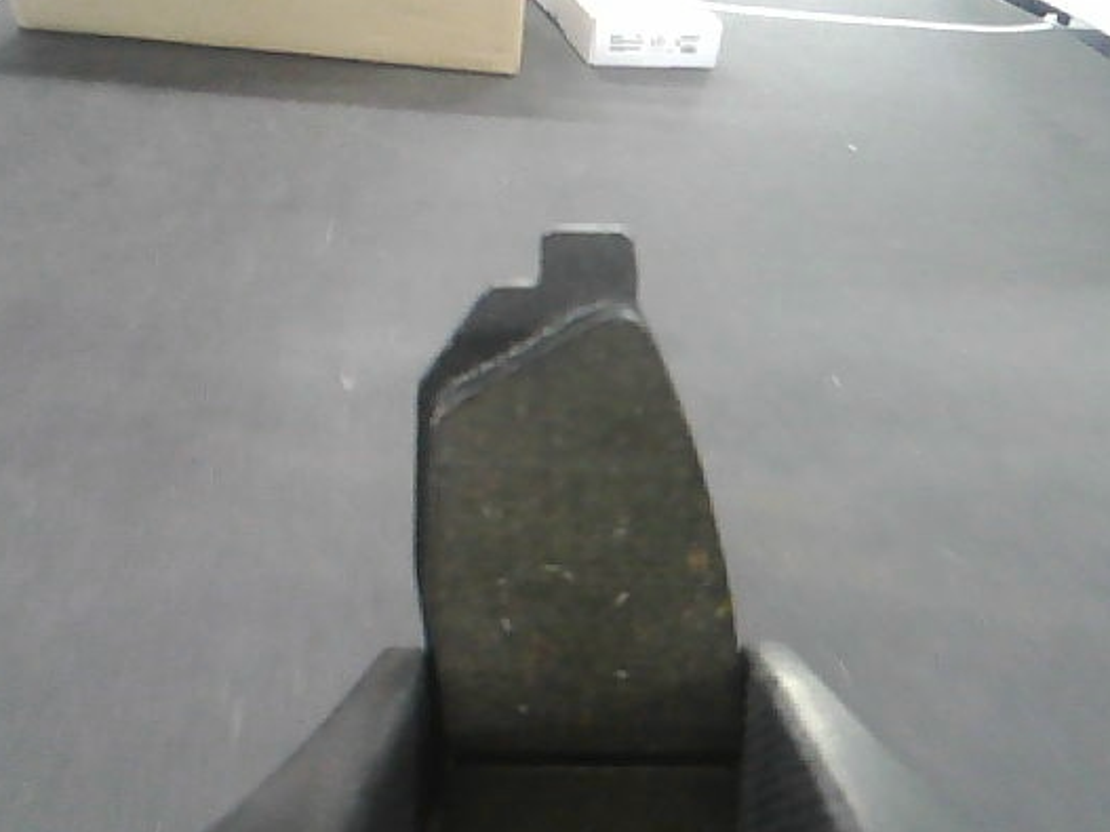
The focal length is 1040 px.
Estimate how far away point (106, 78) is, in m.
0.879
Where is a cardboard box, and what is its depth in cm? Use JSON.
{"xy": [451, 32], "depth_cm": 97.1}
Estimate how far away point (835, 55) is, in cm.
118.3
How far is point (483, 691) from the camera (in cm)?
11.5
